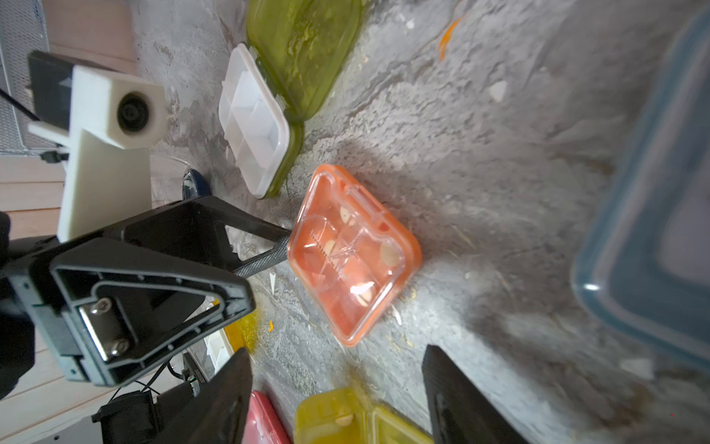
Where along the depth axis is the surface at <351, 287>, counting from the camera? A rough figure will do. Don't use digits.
One hundred thirty-three millimetres.
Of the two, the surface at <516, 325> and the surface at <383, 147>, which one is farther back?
The surface at <383, 147>.
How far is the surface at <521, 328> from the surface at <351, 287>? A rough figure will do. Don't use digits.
Seventy-two millimetres.
